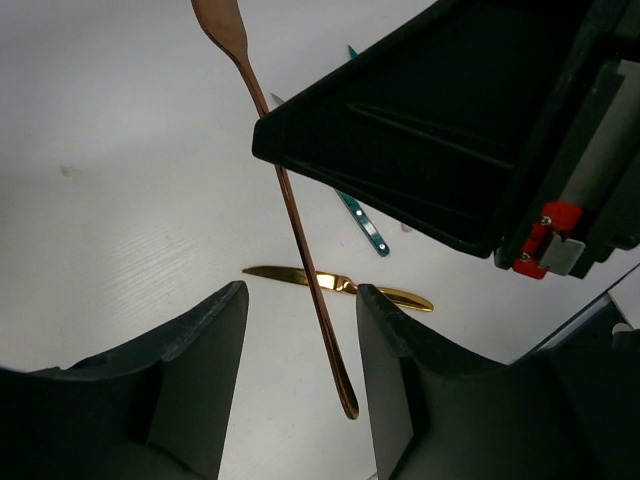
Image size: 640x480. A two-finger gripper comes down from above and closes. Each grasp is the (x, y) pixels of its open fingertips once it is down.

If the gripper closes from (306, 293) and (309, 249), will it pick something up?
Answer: No

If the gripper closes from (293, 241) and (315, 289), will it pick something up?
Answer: No

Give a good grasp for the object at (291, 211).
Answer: [[287, 277], [331, 271]]

